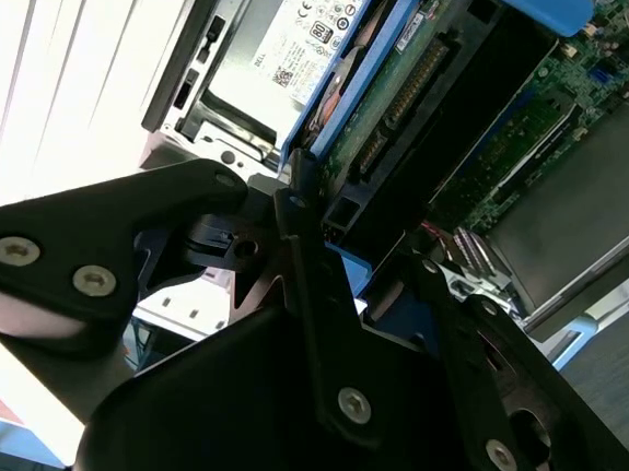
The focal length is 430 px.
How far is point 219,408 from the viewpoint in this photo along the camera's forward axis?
0.064 m

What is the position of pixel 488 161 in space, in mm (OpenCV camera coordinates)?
(162, -70, 405)

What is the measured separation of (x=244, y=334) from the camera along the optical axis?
7.7 centimetres

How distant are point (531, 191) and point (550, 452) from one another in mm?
414

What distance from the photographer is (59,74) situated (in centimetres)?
41.2

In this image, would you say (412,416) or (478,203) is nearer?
(412,416)

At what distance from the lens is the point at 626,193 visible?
34.1 cm

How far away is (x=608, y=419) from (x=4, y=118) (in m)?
2.662

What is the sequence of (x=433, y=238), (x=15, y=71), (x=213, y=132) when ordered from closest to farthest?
(x=213, y=132) < (x=433, y=238) < (x=15, y=71)

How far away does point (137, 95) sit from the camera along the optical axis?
1.388ft

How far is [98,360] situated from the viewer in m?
0.069

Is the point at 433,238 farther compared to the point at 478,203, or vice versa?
the point at 478,203

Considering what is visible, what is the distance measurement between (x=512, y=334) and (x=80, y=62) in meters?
0.446

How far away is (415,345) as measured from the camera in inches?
3.77

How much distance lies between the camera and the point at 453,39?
0.340 ft

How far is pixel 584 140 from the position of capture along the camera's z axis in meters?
0.426

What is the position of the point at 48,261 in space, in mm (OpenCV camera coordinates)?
(-42, 4, 68)

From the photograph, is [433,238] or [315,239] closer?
[315,239]

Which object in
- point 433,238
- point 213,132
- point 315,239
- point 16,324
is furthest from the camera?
point 433,238

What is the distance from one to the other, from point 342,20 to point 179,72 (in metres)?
0.098

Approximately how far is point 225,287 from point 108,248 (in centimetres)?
48.1

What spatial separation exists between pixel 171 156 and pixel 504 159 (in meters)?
0.329

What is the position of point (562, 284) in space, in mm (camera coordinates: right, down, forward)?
(198, 39, 349)
